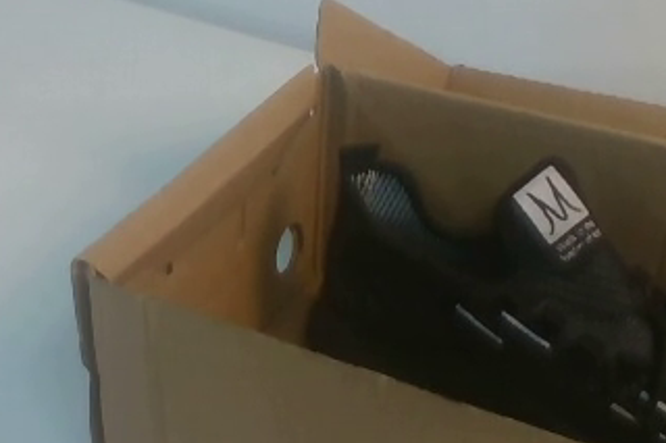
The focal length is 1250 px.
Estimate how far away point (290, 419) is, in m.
0.470
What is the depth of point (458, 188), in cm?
62.5
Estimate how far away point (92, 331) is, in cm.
50.3
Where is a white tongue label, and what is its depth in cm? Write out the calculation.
Position in the image: (548, 198)
Edge pixels: (532, 180), (582, 246)
Span in pixels = √((582 − 532)² + (246 − 180)²) = 83 px
Real span ≈ 3.7 cm
Depth = focal length × real span ÷ span in pixels = 1250 × 3.7 ÷ 83 = 55.7 cm
